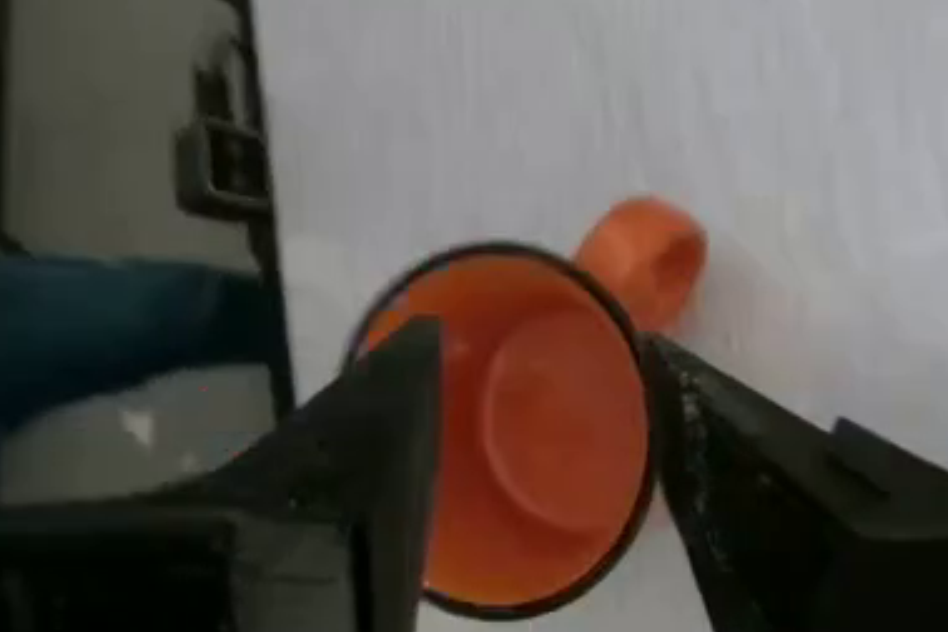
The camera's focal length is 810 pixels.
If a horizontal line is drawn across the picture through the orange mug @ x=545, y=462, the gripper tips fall above it.
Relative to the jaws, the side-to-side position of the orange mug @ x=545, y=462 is 1in to the right.
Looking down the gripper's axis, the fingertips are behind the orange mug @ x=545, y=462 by 7in.
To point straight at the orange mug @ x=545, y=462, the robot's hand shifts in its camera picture down.
